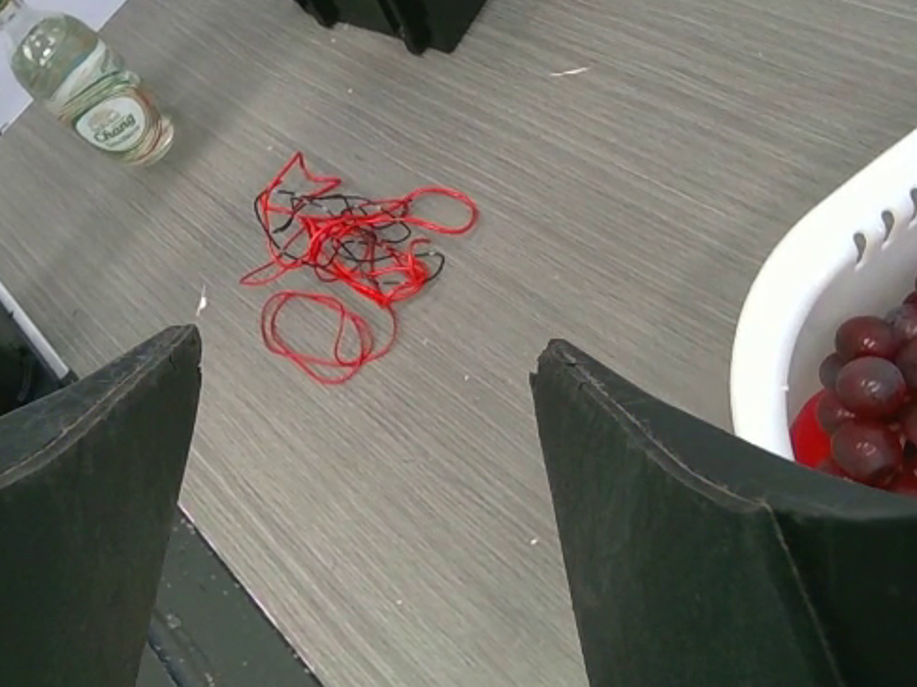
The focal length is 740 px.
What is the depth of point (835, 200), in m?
0.24
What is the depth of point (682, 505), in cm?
7.9
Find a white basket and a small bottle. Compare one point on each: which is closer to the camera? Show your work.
White basket: pixel (850, 262), depth: about 24.3 cm
Small bottle: pixel (63, 64), depth: about 49.8 cm
Compare the depths: 24.3 < 49.8
Closer to the camera: white basket
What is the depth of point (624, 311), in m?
0.40
